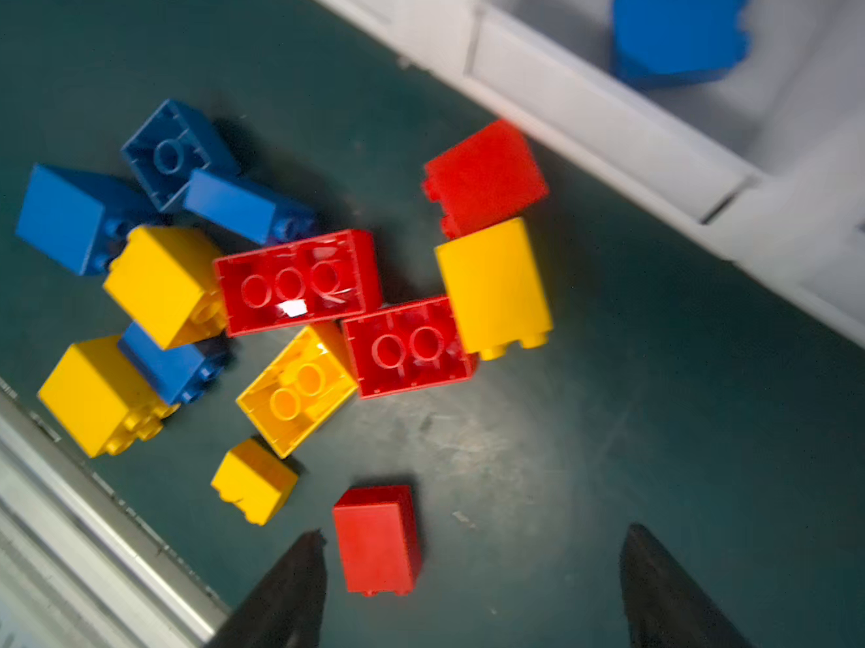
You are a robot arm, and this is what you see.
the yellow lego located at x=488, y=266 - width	3.3 cm
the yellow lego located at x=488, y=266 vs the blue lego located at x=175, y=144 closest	The yellow lego
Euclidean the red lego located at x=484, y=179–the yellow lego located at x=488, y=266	3.5 cm
